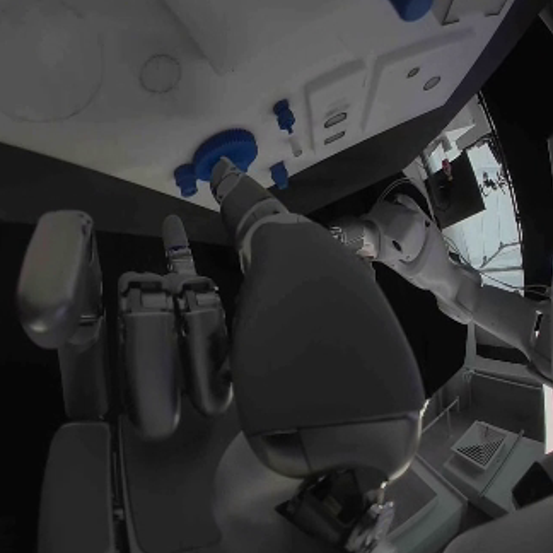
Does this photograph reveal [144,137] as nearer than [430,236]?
Yes

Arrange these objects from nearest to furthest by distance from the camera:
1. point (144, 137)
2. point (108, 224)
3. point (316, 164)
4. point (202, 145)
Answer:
point (144, 137), point (202, 145), point (108, 224), point (316, 164)

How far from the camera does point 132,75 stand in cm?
8.6

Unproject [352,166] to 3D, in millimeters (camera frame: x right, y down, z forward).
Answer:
(155, -170, 427)

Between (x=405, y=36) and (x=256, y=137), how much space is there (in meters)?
0.149

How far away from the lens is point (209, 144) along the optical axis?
0.572 ft

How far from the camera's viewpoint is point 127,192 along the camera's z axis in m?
0.192

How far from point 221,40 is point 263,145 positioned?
0.477 feet

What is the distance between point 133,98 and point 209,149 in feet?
0.261

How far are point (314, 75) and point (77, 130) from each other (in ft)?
0.557

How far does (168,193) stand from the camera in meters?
0.235

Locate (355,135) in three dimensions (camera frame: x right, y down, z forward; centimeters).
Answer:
(10.9, -14.5, 27.6)

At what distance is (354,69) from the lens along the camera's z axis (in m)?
0.148

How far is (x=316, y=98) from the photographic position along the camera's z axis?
165 mm

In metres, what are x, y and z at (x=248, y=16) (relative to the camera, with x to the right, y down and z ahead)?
(-0.008, -0.092, 0.075)

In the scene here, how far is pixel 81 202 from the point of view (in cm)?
16.5

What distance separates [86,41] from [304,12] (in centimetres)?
10.3

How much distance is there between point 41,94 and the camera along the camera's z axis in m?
0.059

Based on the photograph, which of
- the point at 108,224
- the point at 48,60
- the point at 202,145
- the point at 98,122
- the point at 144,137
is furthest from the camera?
the point at 108,224

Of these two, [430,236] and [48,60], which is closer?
[48,60]

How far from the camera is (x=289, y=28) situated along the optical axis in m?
0.089

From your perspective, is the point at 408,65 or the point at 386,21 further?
the point at 408,65

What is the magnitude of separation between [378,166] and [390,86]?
1.117 ft
